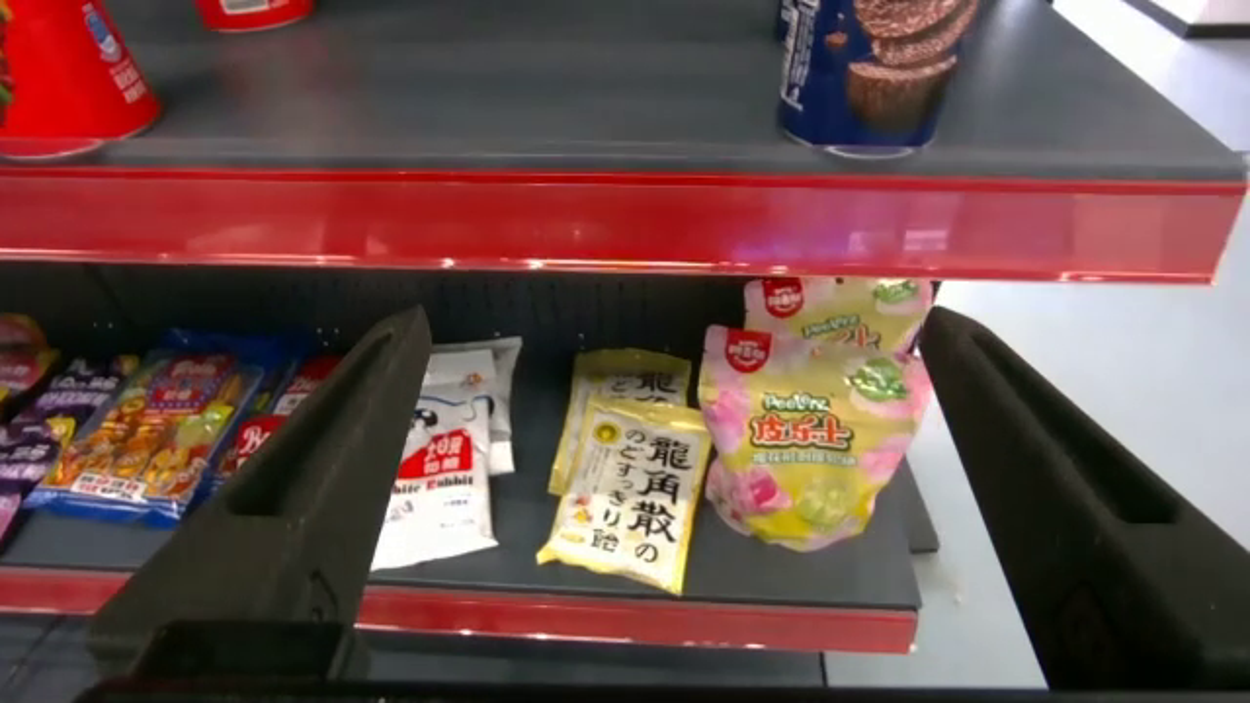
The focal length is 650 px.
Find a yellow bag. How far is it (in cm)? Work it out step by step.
Location: (622, 528)
Edges: (573, 476), (695, 504)
Span in the image = sqrt((695 - 573)**2 + (504 - 476)**2) = 125 px
Physical span ~ 11.9 cm
Depth = focal length * physical span / span in the image = 650 * 11.9 / 125 = 61.9 cm
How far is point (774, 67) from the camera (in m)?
0.324
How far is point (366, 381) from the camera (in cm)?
10.3
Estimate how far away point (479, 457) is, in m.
0.624
